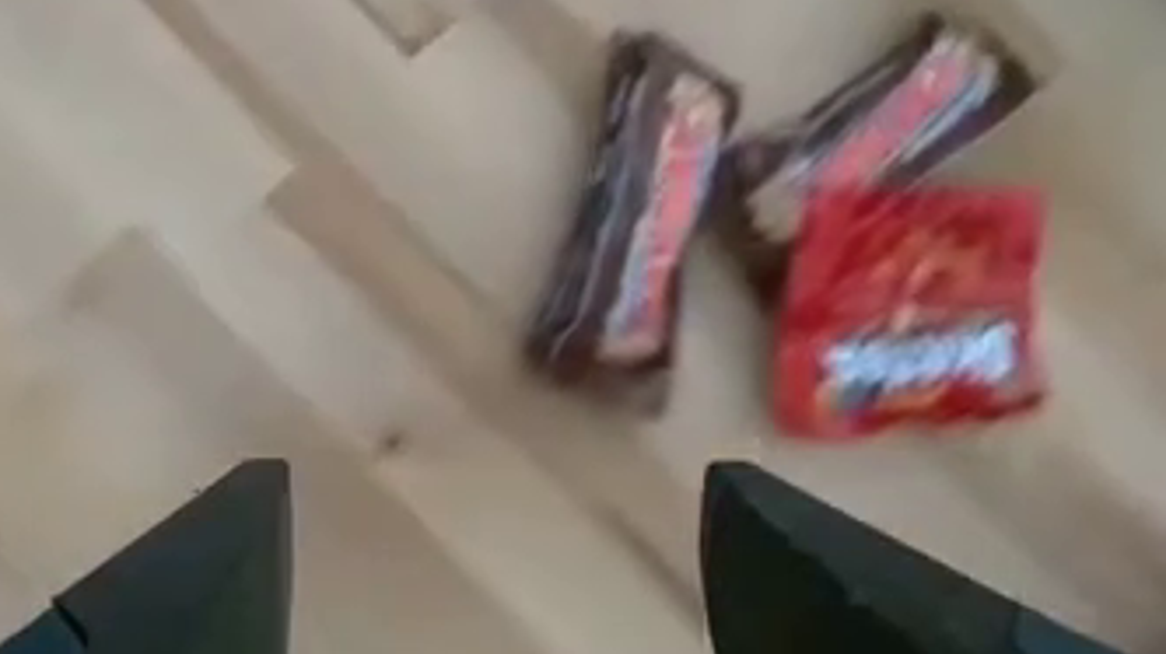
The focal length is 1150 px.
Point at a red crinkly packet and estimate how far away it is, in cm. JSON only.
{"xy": [908, 292], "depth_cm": 31.4}
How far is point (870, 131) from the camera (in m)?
0.304
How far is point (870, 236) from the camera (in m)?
0.310
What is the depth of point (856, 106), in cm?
31.0
